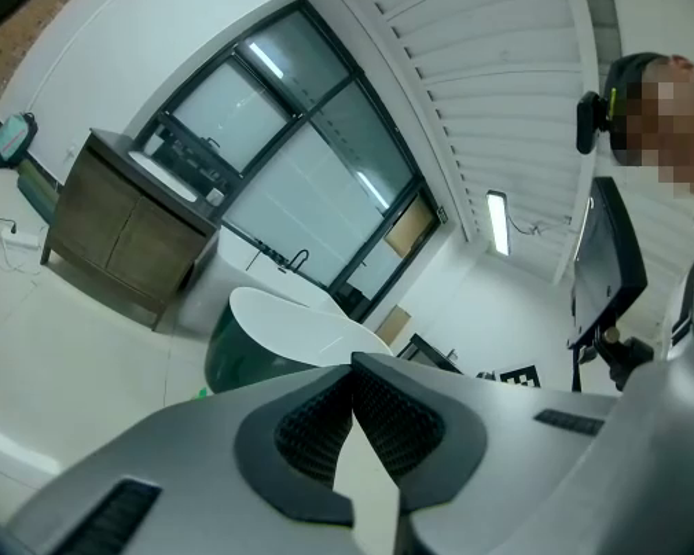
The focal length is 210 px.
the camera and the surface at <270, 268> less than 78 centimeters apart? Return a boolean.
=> false
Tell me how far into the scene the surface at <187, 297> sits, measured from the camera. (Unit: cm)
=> 115.0 centimeters
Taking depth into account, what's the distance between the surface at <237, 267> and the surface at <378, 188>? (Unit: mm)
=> 1869 millimeters
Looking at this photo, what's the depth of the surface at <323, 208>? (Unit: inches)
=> 82.8 inches
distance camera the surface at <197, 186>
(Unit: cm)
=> 138.3 centimeters
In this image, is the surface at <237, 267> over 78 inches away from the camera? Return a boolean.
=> false
